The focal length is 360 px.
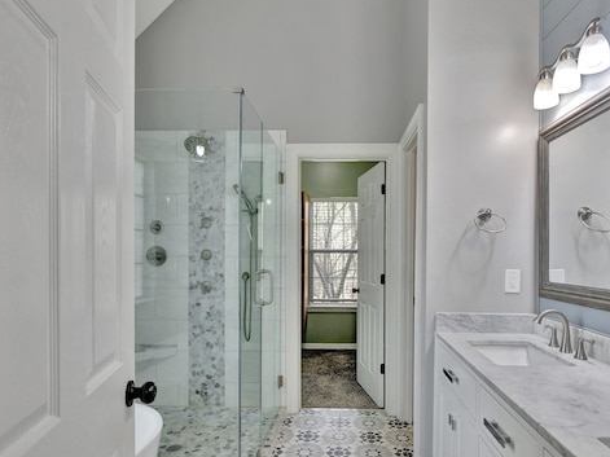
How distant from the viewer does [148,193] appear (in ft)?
7.27

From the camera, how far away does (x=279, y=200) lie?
277 cm

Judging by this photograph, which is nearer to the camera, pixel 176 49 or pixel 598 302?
pixel 598 302

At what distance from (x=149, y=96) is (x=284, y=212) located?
116 cm

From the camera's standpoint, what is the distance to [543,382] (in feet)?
3.73

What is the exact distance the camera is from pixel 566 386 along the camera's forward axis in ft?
3.63

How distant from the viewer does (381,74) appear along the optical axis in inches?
110

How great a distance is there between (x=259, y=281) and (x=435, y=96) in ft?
5.10

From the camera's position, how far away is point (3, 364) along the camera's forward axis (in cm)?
47

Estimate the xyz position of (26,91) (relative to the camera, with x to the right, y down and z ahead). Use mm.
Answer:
(-386, -190, 532)

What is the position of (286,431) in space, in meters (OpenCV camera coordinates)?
(-0.12, 1.43, 2.49)

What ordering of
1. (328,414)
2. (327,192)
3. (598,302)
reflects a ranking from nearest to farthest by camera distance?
(598,302), (328,414), (327,192)

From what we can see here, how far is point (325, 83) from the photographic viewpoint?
283cm

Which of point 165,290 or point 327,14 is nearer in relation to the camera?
point 165,290

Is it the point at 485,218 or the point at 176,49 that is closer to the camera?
the point at 485,218

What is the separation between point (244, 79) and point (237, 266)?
154 centimetres

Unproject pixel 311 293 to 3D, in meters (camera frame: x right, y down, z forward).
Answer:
(0.09, 0.85, 4.65)

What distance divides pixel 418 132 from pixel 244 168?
40.5 inches

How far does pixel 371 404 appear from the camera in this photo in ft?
9.51

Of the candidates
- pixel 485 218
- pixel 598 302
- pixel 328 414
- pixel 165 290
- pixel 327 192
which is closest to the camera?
pixel 598 302

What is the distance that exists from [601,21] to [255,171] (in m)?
1.86

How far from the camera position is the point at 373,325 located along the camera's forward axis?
9.85 feet

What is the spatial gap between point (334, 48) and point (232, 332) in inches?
86.7
